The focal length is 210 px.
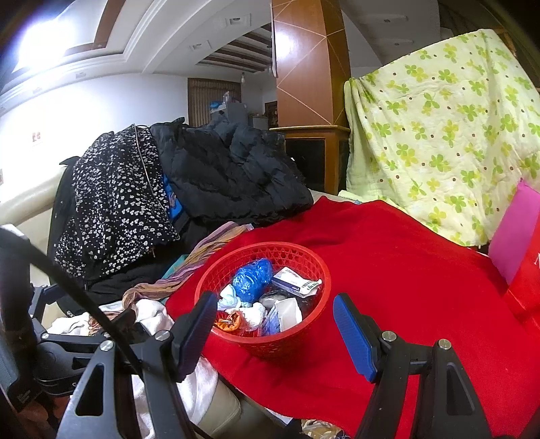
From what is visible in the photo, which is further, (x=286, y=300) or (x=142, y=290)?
(x=142, y=290)

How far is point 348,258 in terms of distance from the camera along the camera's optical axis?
0.619 metres

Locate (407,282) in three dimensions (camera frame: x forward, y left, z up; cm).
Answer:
(48.3, -37.7, -12.5)

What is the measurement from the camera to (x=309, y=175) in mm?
1183

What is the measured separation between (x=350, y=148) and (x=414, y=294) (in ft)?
3.334

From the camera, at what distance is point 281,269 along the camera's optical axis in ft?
1.451

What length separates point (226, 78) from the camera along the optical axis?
13.018 ft

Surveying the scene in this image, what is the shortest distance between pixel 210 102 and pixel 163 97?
1205 mm

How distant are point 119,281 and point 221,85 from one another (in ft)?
17.352

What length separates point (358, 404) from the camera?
23.4 centimetres

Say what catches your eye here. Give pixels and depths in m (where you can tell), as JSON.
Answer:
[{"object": "barcode", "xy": [310, 286], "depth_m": 0.335}, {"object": "orange wrapper", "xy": [233, 320], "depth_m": 0.315}, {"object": "red mesh basket", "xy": [313, 266]}, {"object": "red blanket", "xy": [387, 243], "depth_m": 0.670}, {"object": "blue-and-white carton", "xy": [281, 315], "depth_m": 0.295}, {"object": "crumpled blue plastic bag", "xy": [252, 279], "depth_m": 0.393}]

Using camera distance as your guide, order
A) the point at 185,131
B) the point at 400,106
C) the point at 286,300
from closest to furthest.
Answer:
the point at 286,300 < the point at 185,131 < the point at 400,106

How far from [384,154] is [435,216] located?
41.5 centimetres

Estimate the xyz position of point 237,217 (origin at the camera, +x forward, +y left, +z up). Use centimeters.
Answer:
(64.0, 11.3, 6.3)

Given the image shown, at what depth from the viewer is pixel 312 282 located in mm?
346

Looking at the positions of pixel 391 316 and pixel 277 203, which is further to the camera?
pixel 277 203

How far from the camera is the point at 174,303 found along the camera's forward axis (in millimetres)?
481

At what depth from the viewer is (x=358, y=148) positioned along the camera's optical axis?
1.071 metres
